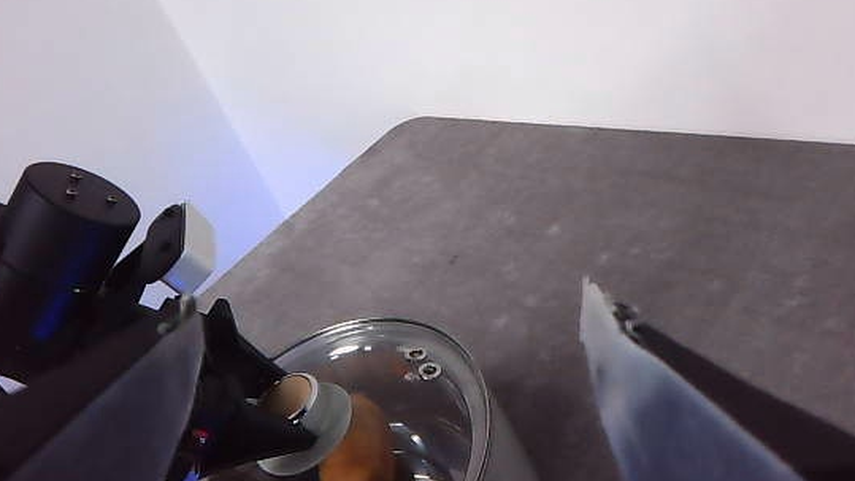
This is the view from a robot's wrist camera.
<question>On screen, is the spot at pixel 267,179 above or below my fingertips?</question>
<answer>Above</answer>
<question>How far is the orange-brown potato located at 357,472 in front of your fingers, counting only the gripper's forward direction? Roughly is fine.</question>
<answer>0.28 m</answer>
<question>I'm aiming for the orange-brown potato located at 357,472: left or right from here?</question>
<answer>Left</answer>
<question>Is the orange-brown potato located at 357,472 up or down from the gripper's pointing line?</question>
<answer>Down</answer>
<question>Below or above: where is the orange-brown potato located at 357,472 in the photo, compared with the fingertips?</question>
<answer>Below</answer>
